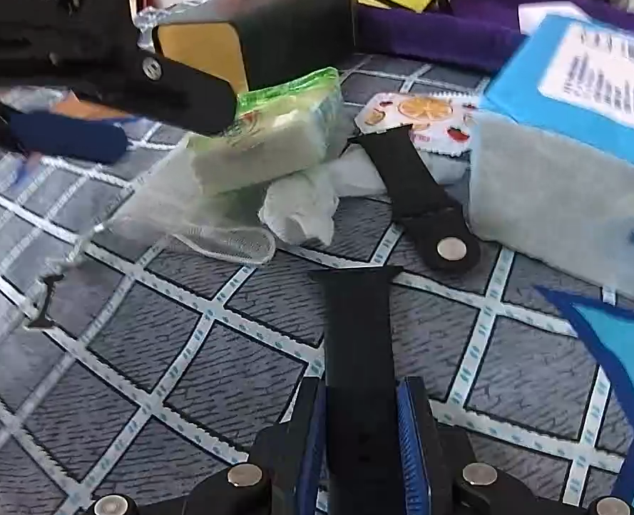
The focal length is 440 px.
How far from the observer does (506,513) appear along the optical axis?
59mm

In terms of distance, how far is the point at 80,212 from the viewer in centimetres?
20.1

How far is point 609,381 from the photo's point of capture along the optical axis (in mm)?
111

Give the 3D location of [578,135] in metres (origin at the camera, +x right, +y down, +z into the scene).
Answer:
(0.078, -0.038, 0.113)

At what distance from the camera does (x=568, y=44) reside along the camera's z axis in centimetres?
16.2

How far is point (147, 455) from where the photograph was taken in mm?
117

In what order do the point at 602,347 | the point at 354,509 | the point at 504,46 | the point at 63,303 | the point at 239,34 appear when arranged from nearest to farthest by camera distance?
the point at 354,509 → the point at 602,347 → the point at 63,303 → the point at 239,34 → the point at 504,46

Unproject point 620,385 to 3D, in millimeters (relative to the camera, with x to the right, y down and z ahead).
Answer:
(94, 39, 109)

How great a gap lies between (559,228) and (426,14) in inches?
7.83

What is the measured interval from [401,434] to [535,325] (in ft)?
0.204

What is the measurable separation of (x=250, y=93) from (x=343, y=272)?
0.403ft

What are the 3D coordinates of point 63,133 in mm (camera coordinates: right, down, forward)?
(-110, -54, 161)

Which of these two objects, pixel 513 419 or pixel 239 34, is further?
pixel 239 34

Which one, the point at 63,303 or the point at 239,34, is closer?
the point at 63,303

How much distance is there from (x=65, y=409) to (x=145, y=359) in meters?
0.036

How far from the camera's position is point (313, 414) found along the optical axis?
97mm

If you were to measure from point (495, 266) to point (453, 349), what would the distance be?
4.0cm

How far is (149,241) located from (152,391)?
7.1 cm

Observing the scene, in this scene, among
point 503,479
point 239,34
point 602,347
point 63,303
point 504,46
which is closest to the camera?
point 503,479

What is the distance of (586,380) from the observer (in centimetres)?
11.3

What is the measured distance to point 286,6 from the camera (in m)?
0.227

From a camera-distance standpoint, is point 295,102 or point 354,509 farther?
point 295,102

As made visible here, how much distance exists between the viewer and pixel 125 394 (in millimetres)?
132
